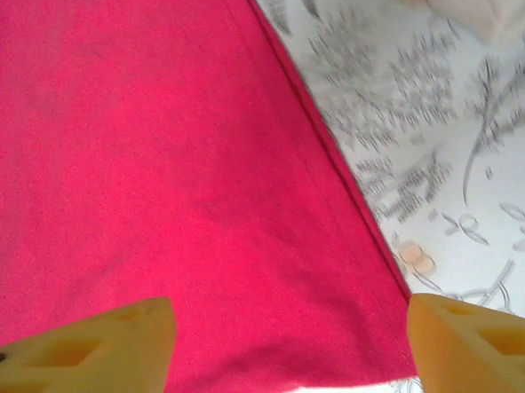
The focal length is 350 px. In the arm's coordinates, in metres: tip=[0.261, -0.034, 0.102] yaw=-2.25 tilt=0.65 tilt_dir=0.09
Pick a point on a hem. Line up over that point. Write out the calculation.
Hem: at (353, 209)
Spot straight below the gripper: (373, 251)
Gap right in the picture ≈ -0.009 m
Gap up in the picture ≈ 0.021 m
Picture right, in the arm's axes = (cos(yaw), sin(yaw)) = (cos(-2.25), sin(-2.25)) = (-0.628, -0.778)
Picture up, in the arm's axes = (-sin(yaw), cos(yaw)) = (0.778, -0.628)
Move = gap right · picture right + gap up · picture up = -0.009 · (-0.628, -0.778) + 0.021 · (0.778, -0.628) = (0.022, -0.006) m
Target = tip + move = (0.261, -0.034) + (0.022, -0.006) = (0.283, -0.040) m
Length of the move = √(0.022² + (-0.006)²) = 0.023 m
Lined up before moving (within 0.02 m)? 0.023 ≥ 0.02, so no
